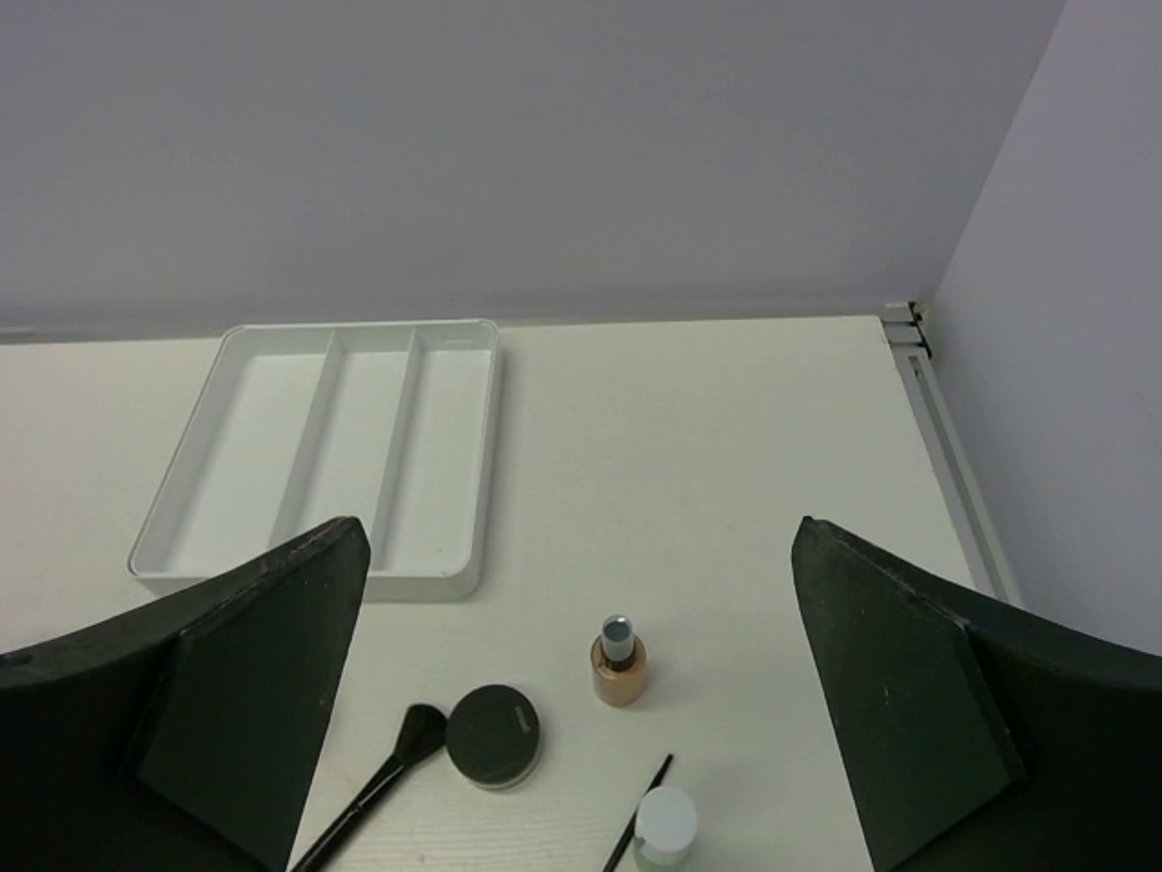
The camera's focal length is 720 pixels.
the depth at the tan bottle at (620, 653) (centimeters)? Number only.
43.9

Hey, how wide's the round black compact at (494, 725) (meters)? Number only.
0.062

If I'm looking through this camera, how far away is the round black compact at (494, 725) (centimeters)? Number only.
47.1

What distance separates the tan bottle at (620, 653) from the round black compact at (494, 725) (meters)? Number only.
0.104

